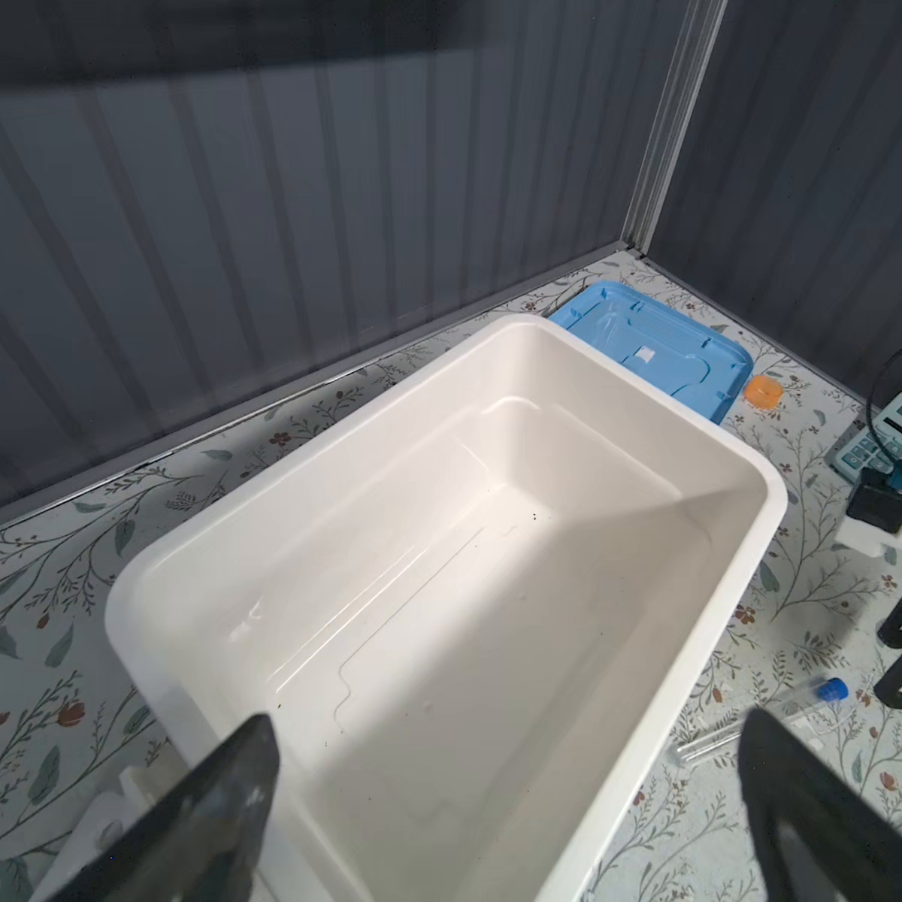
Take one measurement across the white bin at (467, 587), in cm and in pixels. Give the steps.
Real size ≈ 23.8 cm
Opposite edges: (349, 416), (617, 823)
Size in pixels = sqrt((617 - 349)^2 + (823 - 416)^2) = 487 px
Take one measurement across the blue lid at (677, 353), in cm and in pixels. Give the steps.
Real size ≈ 24.7 cm
Opposite edges: (579, 293), (739, 391)
Size in pixels = sqrt((739 - 579)^2 + (391 - 293)^2) = 188 px
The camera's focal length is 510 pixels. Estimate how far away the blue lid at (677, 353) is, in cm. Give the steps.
Distance = focal length * real size / size in pixels = 510 * 24.7 / 188 = 67.0 cm
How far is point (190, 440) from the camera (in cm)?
51.0
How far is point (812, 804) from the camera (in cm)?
7.2
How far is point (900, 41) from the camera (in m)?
0.548
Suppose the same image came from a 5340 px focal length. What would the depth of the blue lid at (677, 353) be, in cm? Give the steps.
Distance = focal length * real size / size in pixels = 5340 * 24.7 / 188 = 701.6 cm
